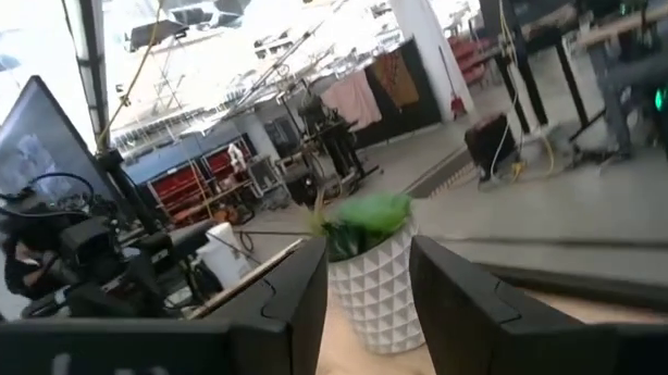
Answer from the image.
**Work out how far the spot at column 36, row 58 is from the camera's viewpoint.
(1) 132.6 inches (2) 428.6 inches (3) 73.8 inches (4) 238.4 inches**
1

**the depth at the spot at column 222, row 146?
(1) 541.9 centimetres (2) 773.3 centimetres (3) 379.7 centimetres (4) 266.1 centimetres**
1

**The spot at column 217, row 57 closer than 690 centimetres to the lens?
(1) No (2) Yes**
2

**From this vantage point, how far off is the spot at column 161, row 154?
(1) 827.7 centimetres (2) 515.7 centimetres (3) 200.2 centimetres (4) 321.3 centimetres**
2

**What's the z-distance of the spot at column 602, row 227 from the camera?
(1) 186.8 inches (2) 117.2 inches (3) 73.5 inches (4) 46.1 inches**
3

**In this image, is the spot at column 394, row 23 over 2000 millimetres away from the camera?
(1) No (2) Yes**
2

